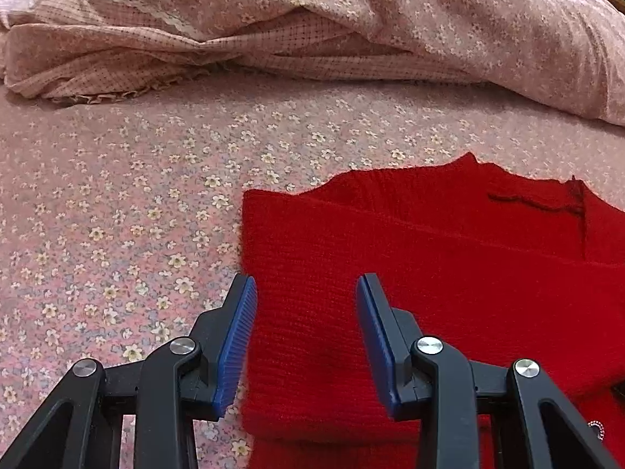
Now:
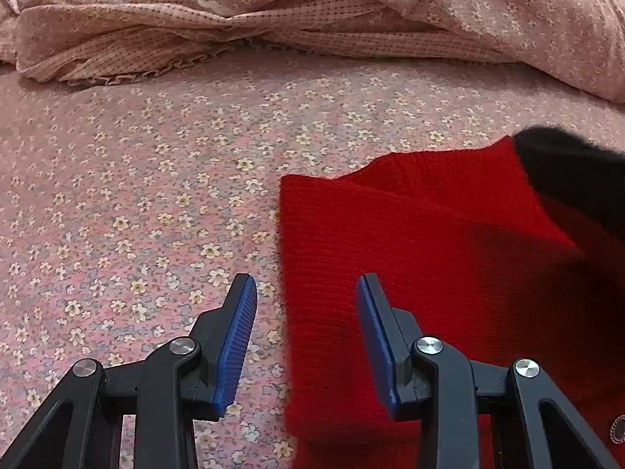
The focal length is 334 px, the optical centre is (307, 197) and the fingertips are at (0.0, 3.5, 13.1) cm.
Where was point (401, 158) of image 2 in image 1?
[361, 175]
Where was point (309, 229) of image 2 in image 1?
[272, 241]
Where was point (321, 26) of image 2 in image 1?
[290, 51]
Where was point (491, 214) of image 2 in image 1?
[453, 226]
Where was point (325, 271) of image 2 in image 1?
[287, 279]
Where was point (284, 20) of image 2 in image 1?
[255, 45]
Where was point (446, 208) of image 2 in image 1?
[406, 221]
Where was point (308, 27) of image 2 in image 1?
[278, 52]
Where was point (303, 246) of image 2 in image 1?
[266, 256]
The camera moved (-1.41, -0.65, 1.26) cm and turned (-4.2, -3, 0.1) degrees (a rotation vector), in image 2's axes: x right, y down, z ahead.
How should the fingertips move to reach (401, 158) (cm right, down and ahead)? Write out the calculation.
Same point in image 1: (361, 175)
Lens distortion: too large to triangulate
Estimated depth ~ 22.2 cm
Right of the camera ~ 6.5 cm
Down from the camera ~ -2.7 cm
From the fingertips = (right, down, depth) - fingertips = (6.5, -2.7, 22.2) - (0.0, 3.5, 13.1) = (6.5, -6.2, 9.1) cm
Would the fingertips close on that exact spot? no
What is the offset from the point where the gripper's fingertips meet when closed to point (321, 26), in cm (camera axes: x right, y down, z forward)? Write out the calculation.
Same point in image 1: (290, 51)
Lens distortion: too large to triangulate
Estimated depth ~ 27.8 cm
Right of the camera ~ 1.3 cm
Down from the camera ~ -15.6 cm
From the fingertips = (right, down, depth) - fingertips = (1.3, -15.6, 27.8) - (0.0, 3.5, 13.1) = (1.3, -19.1, 14.7) cm
Would the fingertips close on that exact spot? no
